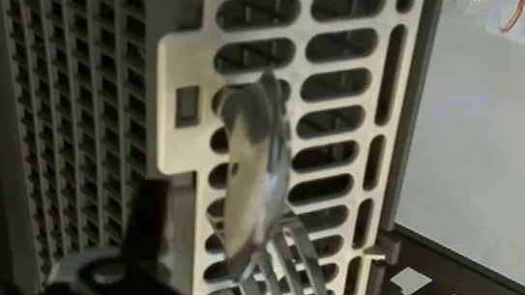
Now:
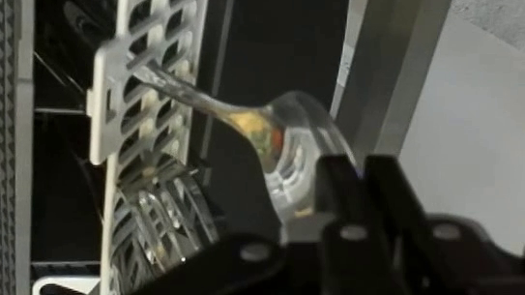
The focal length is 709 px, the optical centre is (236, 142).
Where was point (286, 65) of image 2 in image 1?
hidden
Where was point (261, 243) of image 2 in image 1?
on the gripper
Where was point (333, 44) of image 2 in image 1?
hidden
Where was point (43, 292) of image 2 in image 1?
out of view
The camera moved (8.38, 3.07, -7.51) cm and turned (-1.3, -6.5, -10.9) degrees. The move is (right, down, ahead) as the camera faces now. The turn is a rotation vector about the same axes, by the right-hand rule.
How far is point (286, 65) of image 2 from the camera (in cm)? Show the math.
Match in image 1: hidden, so can't triangulate
Depth ≈ 52.9 cm
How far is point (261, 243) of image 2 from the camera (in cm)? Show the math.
Match in image 1: it moves with the camera, so can't triangulate
Depth ≈ 12.4 cm
